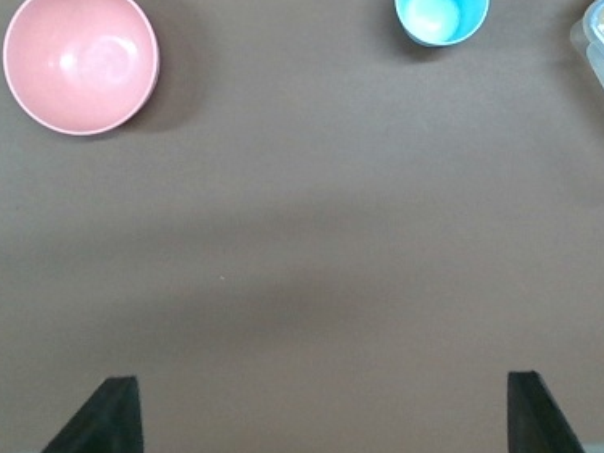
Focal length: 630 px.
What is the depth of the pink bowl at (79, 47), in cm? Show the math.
Real size: about 13.3 cm
Edges: (11, 91), (148, 23)
Size in the image = sqrt((148 - 11)^2 + (91 - 23)^2) = 153 px
Distance = focal length * real size / size in the image = 630 * 13.3 / 153 = 54.8 cm
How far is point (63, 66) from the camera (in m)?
0.57
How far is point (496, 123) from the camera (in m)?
0.59
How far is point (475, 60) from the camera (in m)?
0.59
